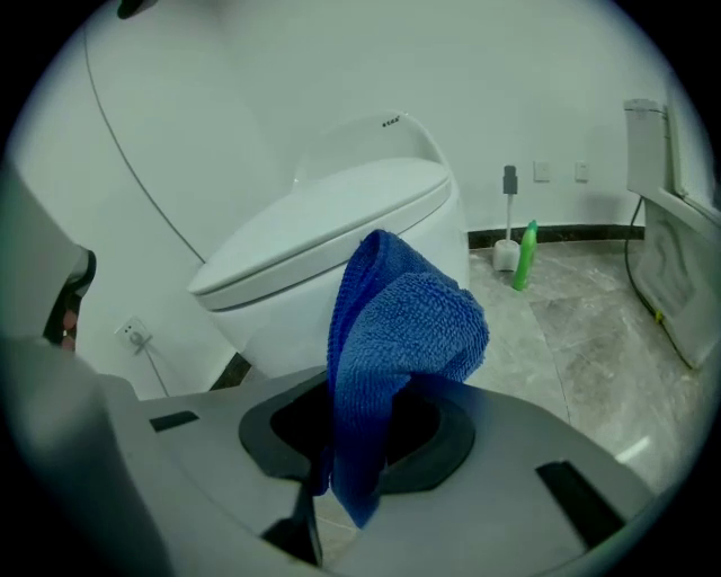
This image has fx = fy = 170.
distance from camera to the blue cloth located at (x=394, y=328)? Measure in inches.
3.0 inches
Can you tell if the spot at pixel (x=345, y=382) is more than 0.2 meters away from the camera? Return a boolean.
False
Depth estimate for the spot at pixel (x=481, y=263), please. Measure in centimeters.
66.2 centimeters
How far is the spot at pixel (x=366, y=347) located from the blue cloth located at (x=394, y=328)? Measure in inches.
0.6 inches
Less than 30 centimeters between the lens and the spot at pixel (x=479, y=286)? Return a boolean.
False
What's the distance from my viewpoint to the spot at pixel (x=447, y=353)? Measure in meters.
0.075 meters
